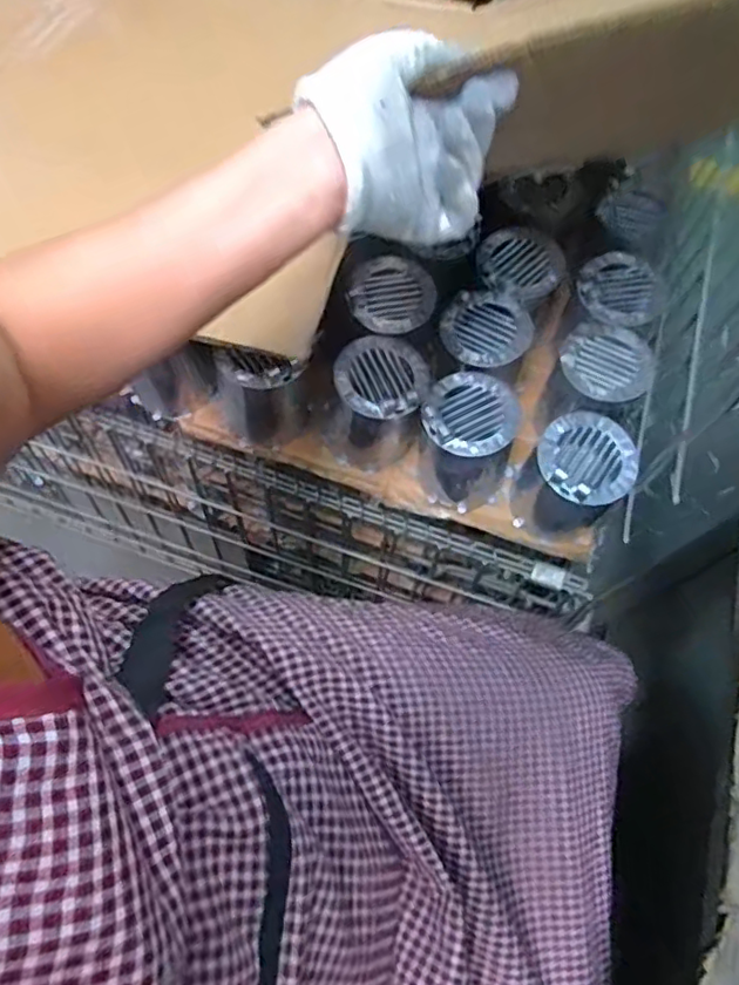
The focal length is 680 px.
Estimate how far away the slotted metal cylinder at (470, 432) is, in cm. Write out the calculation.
Edge pixels: (470, 370), (470, 510)
Actual size ≈ 13.6 cm
Apparent size = 510 − 370 = 140 px
Distance = focal length × actual size / apparent size = 680 × 13.6 / 140 = 66.1 cm
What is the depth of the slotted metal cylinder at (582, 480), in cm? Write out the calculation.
Edge pixels: (517, 478), (637, 477)
Actual size ≈ 11.4 cm
Apparent size = √((637 − 517)² + (478 − 477)²) = 120 px
Distance = focal length × actual size / apparent size = 680 × 11.4 / 120 = 64.6 cm
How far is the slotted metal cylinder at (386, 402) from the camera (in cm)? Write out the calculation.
Edge pixels: (376, 335), (376, 469)
Actual size ≈ 13.4 cm
Apparent size = 469 − 335 = 134 px
Distance = focal length × actual size / apparent size = 680 × 13.4 / 134 = 68.0 cm
